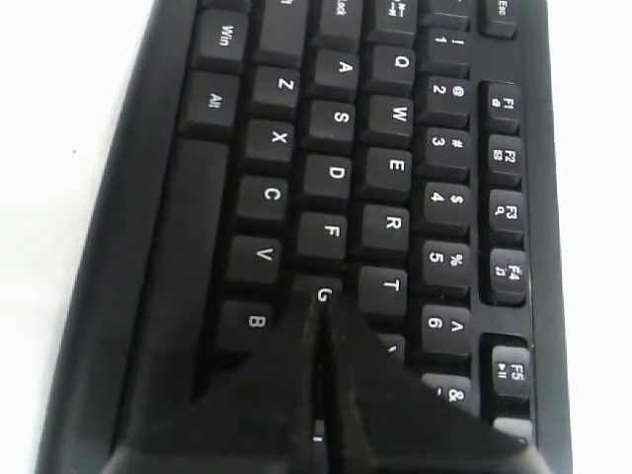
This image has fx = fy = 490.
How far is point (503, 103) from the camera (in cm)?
16.3
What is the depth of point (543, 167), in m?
0.160
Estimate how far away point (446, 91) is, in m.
0.162
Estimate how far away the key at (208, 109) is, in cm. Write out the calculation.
Physical span ~ 2.1 cm
Edges: (204, 137), (214, 74)
Span in pixels = sqrt((214 - 204)**2 + (137 - 74)**2) = 64 px
Depth = focal length * physical span / span in pixels = 490 * 2.1 / 64 = 16.1 cm
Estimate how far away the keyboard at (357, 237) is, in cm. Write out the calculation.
Physical span ~ 14.4 cm
Edges: (88, 237), (558, 237)
Span in pixels = 558 - 88 = 470 px
Depth = focal length * physical span / span in pixels = 490 * 14.4 / 470 = 15.0 cm
